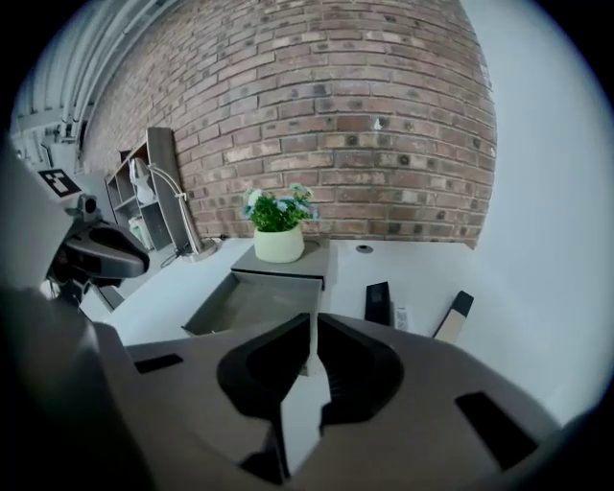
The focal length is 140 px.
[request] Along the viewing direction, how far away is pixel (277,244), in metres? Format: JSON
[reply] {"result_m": 0.326}
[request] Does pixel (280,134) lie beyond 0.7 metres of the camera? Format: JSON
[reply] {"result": false}
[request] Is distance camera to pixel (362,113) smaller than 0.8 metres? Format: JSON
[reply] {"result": true}
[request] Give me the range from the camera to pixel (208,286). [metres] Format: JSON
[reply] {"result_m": 0.350}
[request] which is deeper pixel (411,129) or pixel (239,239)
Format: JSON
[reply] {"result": "pixel (239,239)"}
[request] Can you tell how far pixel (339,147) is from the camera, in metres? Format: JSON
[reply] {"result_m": 0.405}
